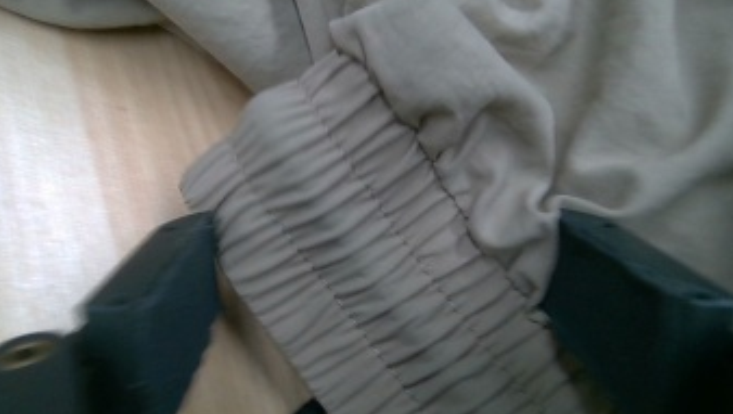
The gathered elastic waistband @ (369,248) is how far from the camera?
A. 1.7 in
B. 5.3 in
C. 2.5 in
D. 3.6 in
D
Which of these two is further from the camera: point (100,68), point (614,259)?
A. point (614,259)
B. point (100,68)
B
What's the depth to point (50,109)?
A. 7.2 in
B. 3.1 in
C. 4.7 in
C
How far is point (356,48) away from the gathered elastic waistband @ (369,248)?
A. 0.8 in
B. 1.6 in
B
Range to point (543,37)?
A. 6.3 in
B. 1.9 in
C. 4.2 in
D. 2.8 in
C
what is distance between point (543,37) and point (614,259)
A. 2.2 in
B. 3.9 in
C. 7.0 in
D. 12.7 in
A
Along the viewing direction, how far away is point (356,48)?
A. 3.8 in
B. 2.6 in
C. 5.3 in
A
